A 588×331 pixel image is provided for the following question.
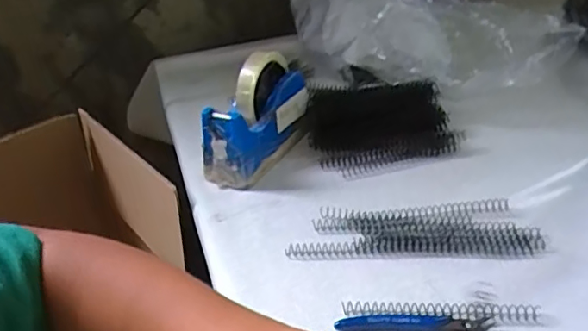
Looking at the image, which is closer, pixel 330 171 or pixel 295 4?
pixel 330 171

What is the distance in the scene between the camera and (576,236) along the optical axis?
1.687 ft

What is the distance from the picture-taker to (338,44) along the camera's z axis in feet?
2.49

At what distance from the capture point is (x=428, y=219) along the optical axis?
1.784 ft

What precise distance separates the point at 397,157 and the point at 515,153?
130 millimetres

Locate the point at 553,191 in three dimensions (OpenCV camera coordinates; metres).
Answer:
(0.265, 0.027, 0.574)

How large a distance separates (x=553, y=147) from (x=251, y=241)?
36.6 cm

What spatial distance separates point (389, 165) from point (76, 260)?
1.319 ft

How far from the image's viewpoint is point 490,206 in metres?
0.55

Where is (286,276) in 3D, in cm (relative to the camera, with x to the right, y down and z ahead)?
(-0.7, 10.1, 49.4)

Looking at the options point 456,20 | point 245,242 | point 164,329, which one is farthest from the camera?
point 456,20

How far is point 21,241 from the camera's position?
0.30m

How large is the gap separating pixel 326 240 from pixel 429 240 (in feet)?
0.32

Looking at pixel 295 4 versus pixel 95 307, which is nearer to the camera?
pixel 95 307

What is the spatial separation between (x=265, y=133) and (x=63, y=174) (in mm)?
351

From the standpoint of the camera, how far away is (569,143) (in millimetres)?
651

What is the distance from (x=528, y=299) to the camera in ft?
1.50

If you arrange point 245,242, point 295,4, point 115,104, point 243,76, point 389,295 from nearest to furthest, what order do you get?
point 389,295, point 245,242, point 243,76, point 295,4, point 115,104

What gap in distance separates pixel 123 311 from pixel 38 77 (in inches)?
38.99

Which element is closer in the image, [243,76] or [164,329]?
[164,329]

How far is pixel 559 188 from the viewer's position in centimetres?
57.9

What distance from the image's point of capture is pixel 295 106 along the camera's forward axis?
2.201ft

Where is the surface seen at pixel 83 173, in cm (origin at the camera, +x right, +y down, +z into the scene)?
(-31.1, 1.2, 79.5)
